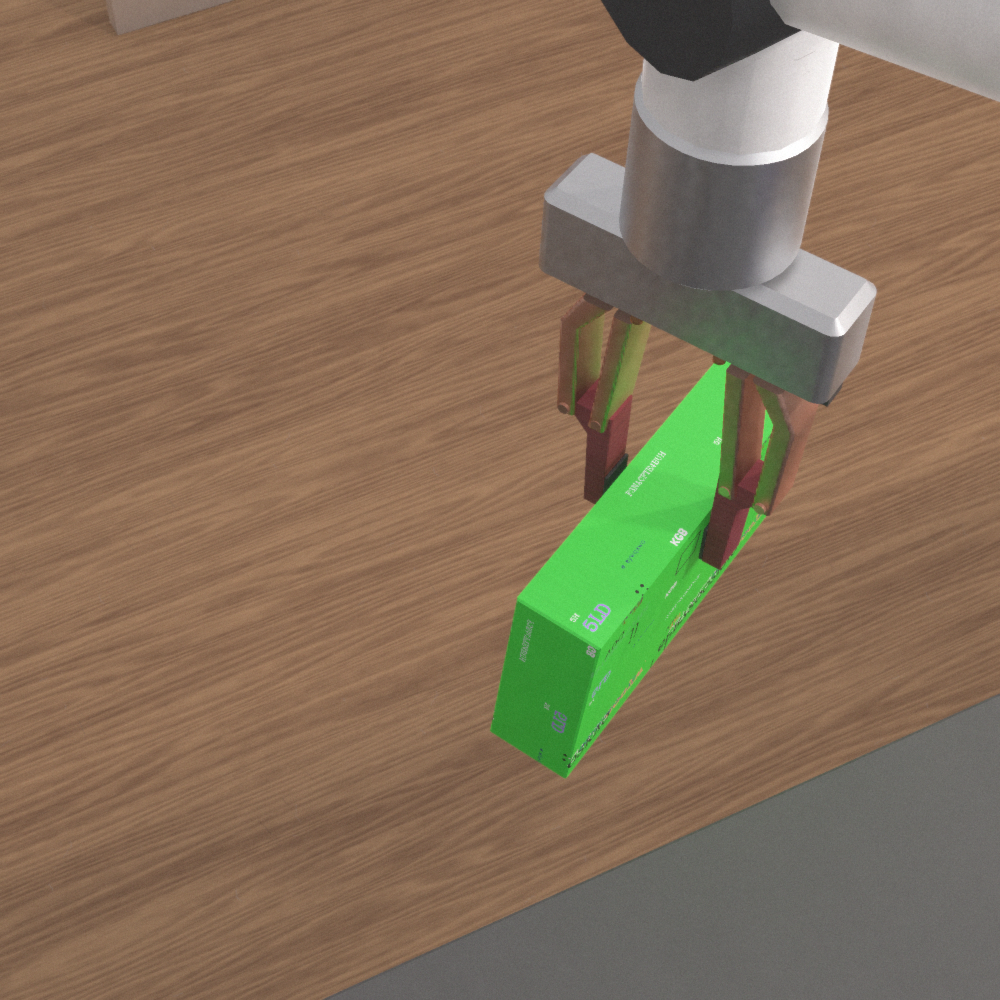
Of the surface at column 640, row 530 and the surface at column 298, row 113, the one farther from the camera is the surface at column 298, row 113.
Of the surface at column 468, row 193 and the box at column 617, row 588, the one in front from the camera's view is the box at column 617, row 588.
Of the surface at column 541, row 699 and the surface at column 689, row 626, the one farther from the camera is the surface at column 689, row 626.
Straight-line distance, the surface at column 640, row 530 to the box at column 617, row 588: 0.03 metres.
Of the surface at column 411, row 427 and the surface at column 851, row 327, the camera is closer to the surface at column 851, row 327.
